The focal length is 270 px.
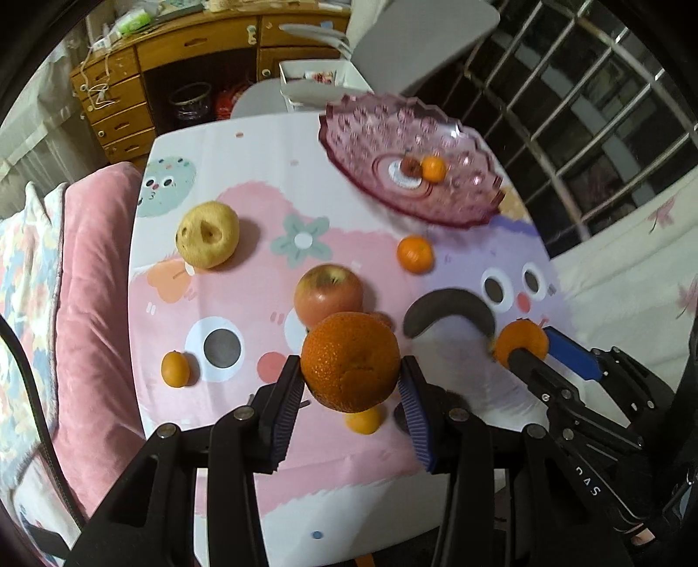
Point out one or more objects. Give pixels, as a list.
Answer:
- pink cushion (96,279)
- pink glass bowl (371,127)

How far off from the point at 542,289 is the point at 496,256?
0.116 m

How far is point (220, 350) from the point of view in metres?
0.249

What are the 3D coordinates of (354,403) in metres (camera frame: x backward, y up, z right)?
(-0.098, -0.041, 0.002)

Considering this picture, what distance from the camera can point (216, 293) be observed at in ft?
0.872

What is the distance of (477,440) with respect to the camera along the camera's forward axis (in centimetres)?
6.2

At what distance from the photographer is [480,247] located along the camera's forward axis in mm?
362

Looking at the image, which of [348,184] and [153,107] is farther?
[153,107]

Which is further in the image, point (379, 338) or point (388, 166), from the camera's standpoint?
point (388, 166)

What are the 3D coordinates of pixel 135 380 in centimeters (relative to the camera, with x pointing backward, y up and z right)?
(-21.6, -9.2, -23.3)

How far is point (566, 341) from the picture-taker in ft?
0.457

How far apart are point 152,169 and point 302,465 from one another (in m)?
0.445

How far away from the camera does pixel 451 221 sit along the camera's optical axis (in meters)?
0.276

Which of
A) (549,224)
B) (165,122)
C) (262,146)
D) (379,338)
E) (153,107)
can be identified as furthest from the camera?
(165,122)

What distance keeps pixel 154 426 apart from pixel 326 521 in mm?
211

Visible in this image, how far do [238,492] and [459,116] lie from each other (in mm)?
946

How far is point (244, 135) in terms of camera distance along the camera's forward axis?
1.119 feet

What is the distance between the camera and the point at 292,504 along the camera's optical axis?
0.213 meters
